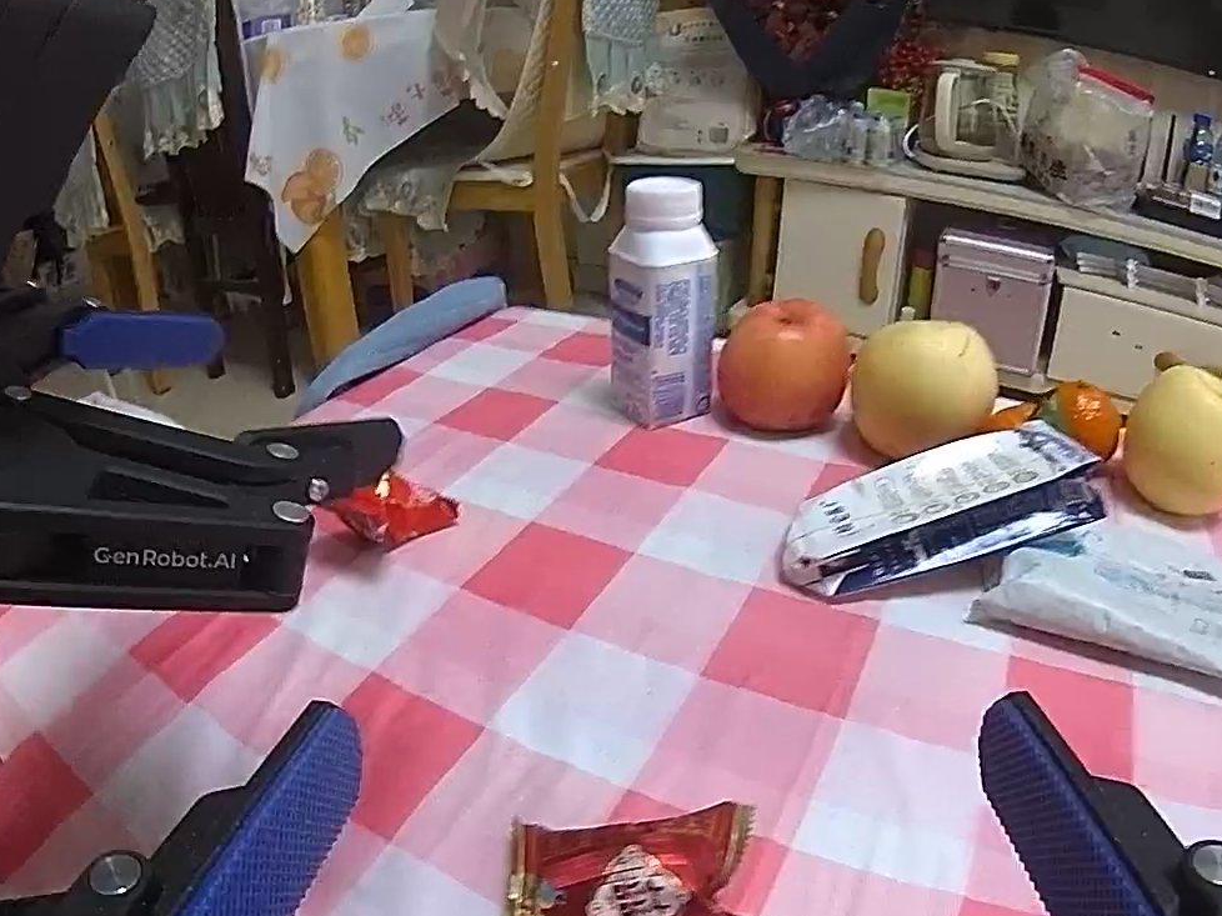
Can you estimate how wide the bottle located at (660,260) actually is? Reply in plain English.
=> My estimate is 5.7 cm.
What's the length of the vector from the red wrapper located at (597,902) to the bottle located at (660,260)? Reply in plain English.
=> They're about 30.9 cm apart.
Which has more distance from the camera: the red wrapper located at (597,902) or the fruit located at (785,361)? Reply in plain English.
=> The fruit is further.
For this image, determine the depth of the bottle located at (660,260). Reply in plain English.
=> Maybe 38.7 cm.
